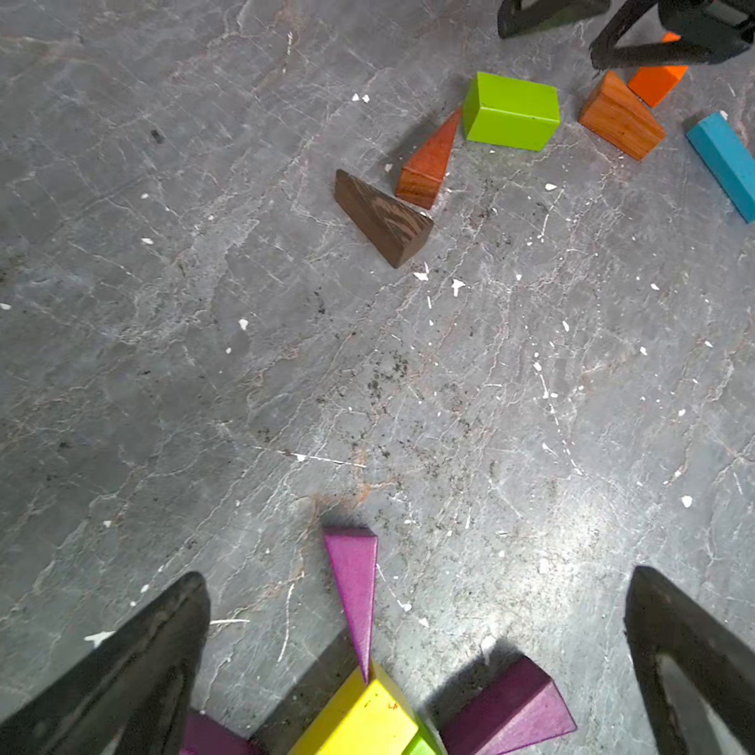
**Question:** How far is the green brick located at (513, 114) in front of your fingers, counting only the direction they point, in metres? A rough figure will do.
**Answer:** approx. 0.26 metres

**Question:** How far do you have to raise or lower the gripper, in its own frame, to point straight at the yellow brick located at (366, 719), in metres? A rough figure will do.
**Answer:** down by 0.13 metres

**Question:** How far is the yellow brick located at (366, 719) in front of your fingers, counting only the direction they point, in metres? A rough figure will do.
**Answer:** approx. 0.04 metres

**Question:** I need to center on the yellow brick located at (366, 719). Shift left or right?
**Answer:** left

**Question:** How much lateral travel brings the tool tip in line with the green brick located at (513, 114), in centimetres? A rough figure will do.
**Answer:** right by 6 centimetres

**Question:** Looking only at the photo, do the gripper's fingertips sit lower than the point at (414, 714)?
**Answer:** no

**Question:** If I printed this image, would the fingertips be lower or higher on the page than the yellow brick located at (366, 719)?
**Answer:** higher

